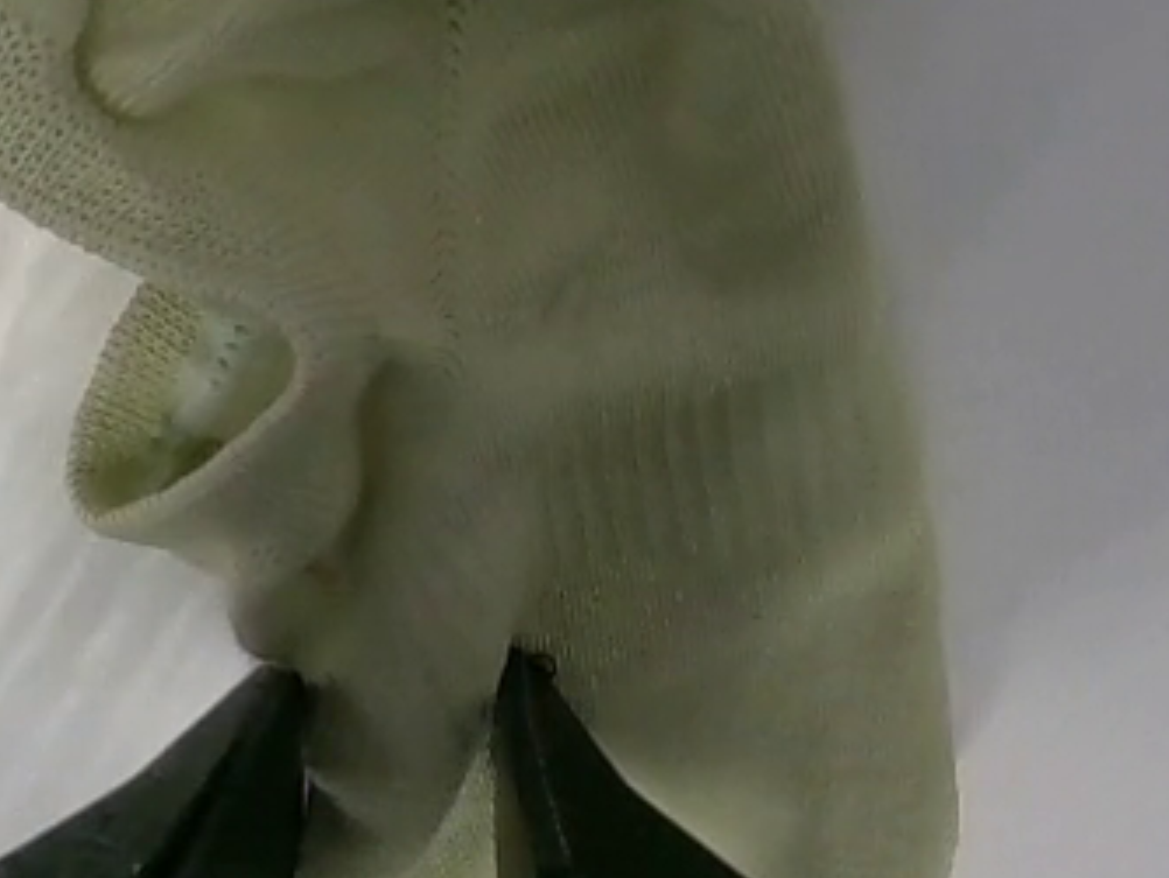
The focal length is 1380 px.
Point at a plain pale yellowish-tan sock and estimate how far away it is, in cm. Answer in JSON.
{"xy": [390, 19], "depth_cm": 11.1}
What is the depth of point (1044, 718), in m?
0.153
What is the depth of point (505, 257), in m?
0.118
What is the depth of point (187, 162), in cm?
10.8
